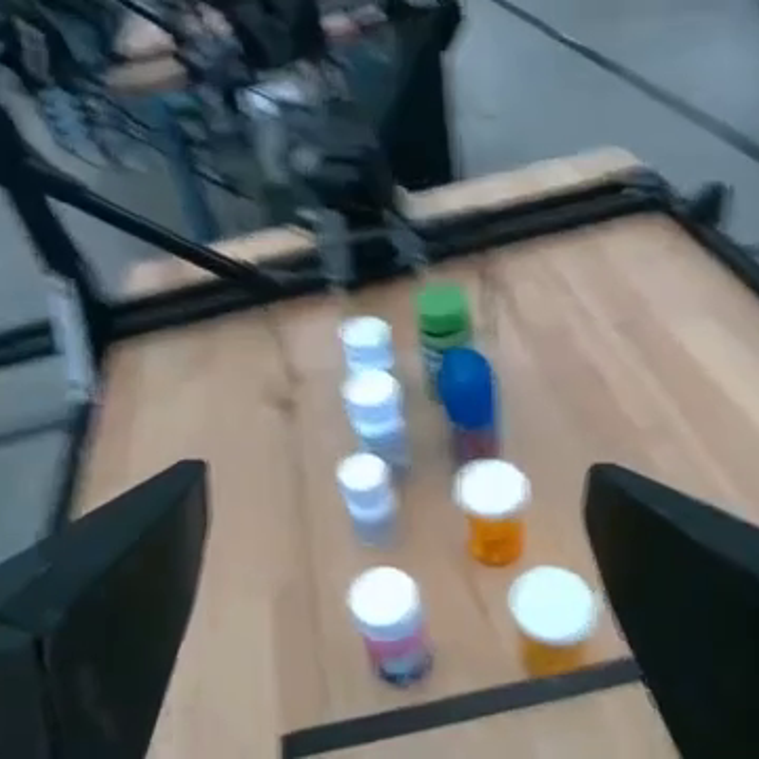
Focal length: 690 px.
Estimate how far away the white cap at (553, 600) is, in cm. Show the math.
Physical size ≈ 4.3 cm
Edges: (553, 568), (553, 644)
Size in the image = 644 - 568 = 76 px
Depth = focal length * physical size / size in the image = 690 * 4.3 / 76 = 39.0 cm
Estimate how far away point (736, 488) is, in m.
0.54
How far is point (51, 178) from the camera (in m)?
0.72
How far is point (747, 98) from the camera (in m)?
2.77
